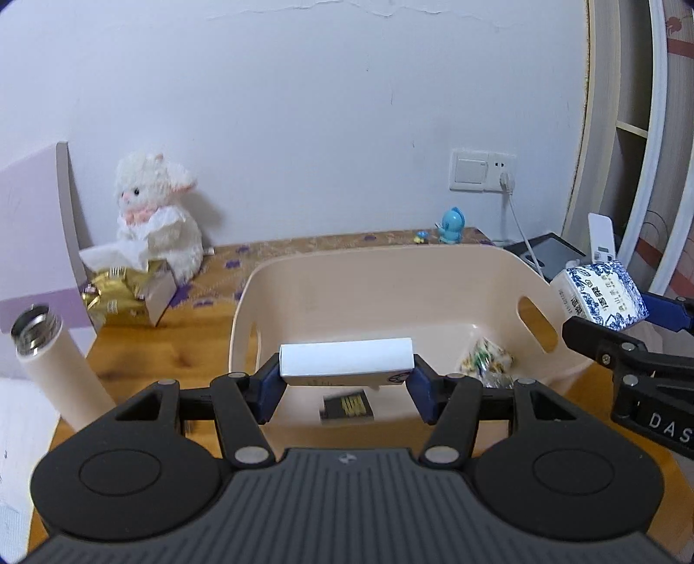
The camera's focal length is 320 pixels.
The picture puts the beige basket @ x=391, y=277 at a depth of 36 cm.
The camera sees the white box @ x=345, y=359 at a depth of 13 cm.
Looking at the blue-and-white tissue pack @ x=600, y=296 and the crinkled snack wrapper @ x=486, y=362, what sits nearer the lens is the blue-and-white tissue pack.
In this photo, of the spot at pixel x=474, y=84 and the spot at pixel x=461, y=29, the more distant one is the spot at pixel x=474, y=84.
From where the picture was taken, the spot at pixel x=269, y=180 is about 57 cm away.
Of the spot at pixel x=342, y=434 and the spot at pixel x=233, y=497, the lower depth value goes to the spot at pixel x=233, y=497.
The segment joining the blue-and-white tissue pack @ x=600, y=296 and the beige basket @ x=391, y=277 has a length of 24 cm.
